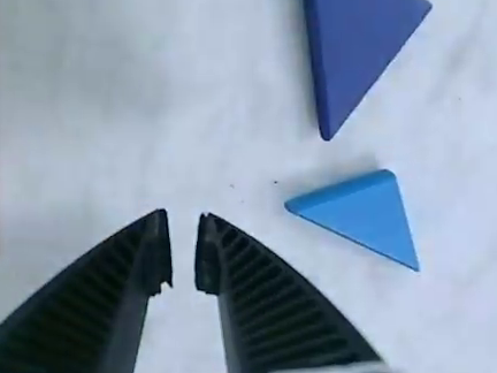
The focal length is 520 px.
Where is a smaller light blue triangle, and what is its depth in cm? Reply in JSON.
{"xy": [361, 214], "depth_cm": 16.0}
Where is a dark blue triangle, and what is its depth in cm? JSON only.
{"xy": [349, 8], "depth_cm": 14.7}
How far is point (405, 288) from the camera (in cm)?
17.4
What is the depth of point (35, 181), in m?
0.16
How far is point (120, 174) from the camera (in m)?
0.16
